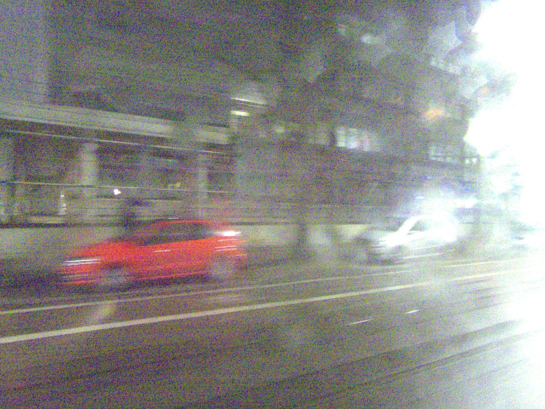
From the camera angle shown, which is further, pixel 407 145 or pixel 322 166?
pixel 322 166

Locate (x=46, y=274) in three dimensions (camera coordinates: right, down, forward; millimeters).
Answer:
(-5187, 1553, 8170)

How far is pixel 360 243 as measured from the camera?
40.9 feet

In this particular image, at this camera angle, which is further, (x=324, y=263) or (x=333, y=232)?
(x=333, y=232)

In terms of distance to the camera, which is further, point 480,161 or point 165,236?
point 480,161

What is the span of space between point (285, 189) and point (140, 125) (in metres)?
11.9

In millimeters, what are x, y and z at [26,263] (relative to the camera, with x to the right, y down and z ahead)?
(-6760, 1565, 9762)

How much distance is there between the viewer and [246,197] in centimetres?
2514

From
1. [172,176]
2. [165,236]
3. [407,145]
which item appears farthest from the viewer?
[172,176]

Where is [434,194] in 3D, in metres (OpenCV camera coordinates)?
(15.58, -0.90, 36.34)

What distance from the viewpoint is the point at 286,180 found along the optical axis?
27031 millimetres

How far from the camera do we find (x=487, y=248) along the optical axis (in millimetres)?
15425

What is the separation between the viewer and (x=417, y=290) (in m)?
7.55

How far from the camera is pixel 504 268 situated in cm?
1054

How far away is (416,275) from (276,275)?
11.5 ft

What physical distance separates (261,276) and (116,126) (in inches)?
488

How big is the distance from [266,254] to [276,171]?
13.3 metres

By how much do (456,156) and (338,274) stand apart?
39.2ft

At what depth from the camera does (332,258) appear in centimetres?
1130

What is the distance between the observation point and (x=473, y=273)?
951 cm

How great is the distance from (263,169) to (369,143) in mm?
11827

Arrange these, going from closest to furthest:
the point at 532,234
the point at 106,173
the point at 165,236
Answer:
1. the point at 165,236
2. the point at 532,234
3. the point at 106,173

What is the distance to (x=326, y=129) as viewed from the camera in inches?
469
